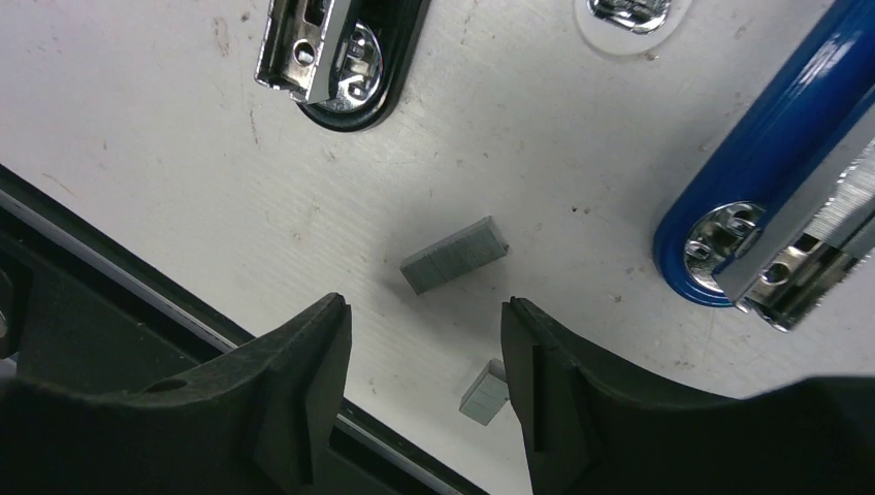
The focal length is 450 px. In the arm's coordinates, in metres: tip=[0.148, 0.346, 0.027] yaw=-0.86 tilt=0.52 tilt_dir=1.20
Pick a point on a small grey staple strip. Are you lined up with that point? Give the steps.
Small grey staple strip: at (472, 248)
Spot straight below the gripper: (432, 288)
Offset right in the picture ≈ 0.014 m
Offset up in the picture ≈ 0.017 m
Picture right, in the arm's axes = (cos(yaw), sin(yaw)) = (cos(-0.86), sin(-0.86)) = (0.652, -0.758)
Picture up, in the arm's axes = (-sin(yaw), cos(yaw)) = (0.758, 0.652)
Move = offset right × picture right + offset up × picture up = 0.014 × (0.652, -0.758) + 0.017 × (0.758, 0.652) = (0.022, 0.000) m
Target = tip + move = (0.148, 0.346) + (0.022, 0.000) = (0.170, 0.346) m
Length of the move = √(0.022² + 0.000²) = 0.022 m
Lined up (within 0.02 m)? 0.022 ≥ 0.02, so no
